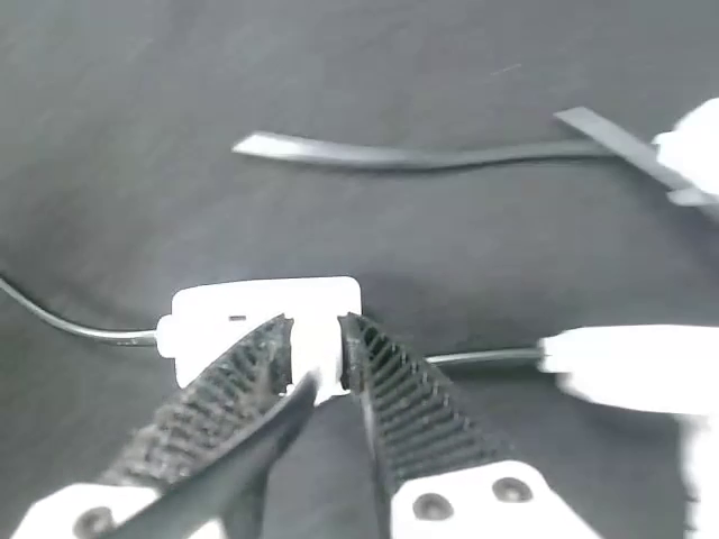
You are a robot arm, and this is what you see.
The depth of the white plug @ [219, 314] is fourteen centimetres.
The camera is separated from pixel [310, 349] by twelve centimetres.
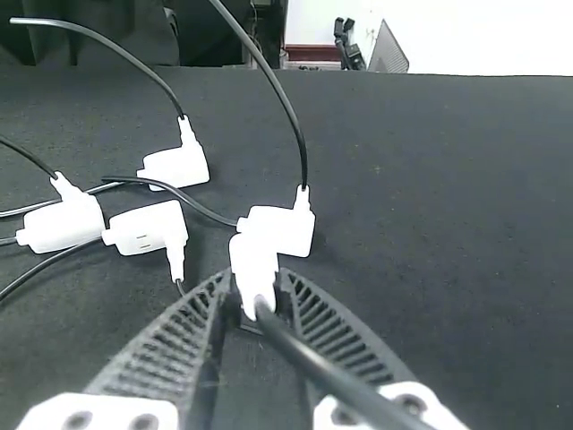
The depth of pixel [489, 92] is forty centimetres.
The camera is separated from pixel [462, 133] by thirty-seven centimetres.
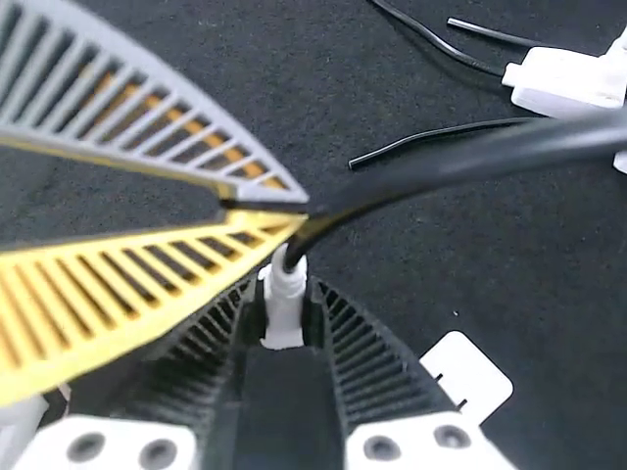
The depth of the white two-prong plug @ [282, 292] is twelve centimetres.
The camera is separated from pixel [151, 308] by seven centimetres.
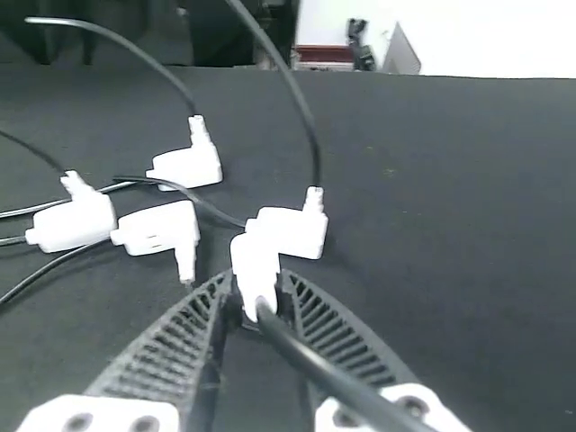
The depth of the white plug @ [256, 269] is twelve centimetres.
The camera is separated from pixel [112, 137] by thirty-five centimetres.
